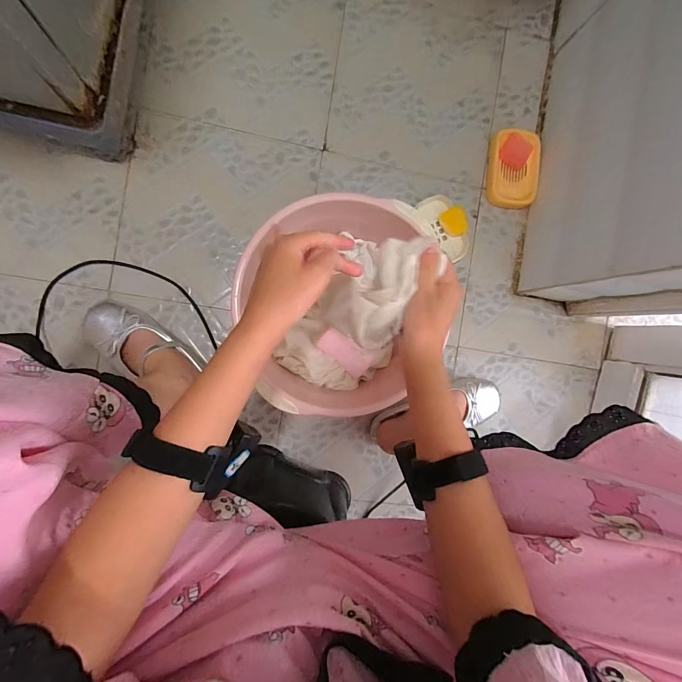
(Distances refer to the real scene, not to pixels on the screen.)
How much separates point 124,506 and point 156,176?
0.514m

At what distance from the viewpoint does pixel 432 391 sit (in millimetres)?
326

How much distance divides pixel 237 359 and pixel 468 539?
9.47 inches

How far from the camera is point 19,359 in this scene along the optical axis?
0.989ft

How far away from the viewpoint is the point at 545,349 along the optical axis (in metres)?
0.657

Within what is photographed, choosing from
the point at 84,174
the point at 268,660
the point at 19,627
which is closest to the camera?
the point at 19,627

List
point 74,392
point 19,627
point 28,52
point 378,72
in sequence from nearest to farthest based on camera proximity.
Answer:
point 19,627
point 74,392
point 28,52
point 378,72

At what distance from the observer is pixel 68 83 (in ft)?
1.352

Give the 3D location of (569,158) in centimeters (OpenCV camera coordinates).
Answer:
(37.2, -29.7, 55.9)

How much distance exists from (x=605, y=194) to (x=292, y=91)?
20.28 inches

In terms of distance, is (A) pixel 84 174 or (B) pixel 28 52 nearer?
(B) pixel 28 52

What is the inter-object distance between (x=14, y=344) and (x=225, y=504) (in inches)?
10.13

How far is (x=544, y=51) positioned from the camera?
0.634 m

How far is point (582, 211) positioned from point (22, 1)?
2.335 feet

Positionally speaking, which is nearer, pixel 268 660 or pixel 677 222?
pixel 268 660

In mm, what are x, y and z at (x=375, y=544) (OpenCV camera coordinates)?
(39, 229, 389)

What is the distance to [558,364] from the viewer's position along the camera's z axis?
0.665 metres

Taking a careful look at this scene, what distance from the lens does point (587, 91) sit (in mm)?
538

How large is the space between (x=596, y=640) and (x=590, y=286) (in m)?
0.479

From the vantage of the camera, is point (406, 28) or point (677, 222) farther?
point (406, 28)

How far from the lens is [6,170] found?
1.708 feet

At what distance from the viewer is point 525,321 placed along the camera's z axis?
0.650 metres

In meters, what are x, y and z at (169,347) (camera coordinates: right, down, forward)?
(-0.257, 0.009, 0.520)
